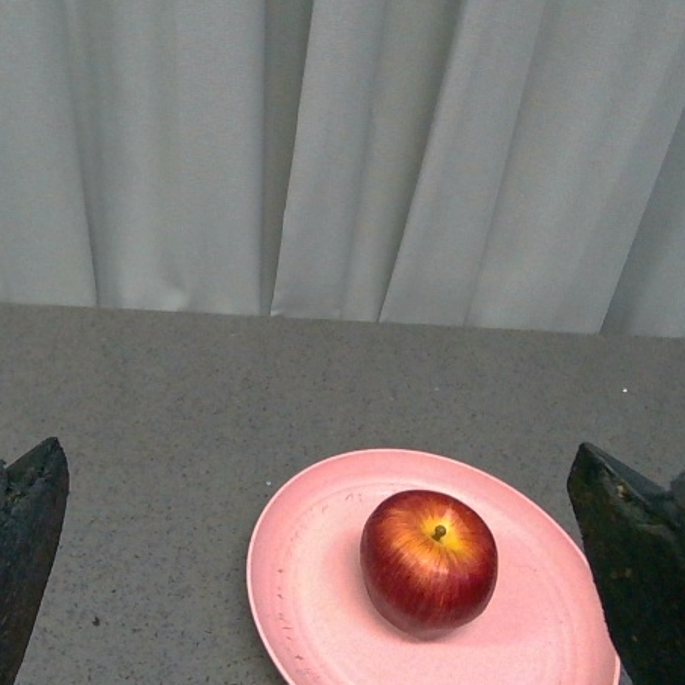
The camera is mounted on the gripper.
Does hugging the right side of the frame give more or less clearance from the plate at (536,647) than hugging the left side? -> less
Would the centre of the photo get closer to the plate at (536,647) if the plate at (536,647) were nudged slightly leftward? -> yes
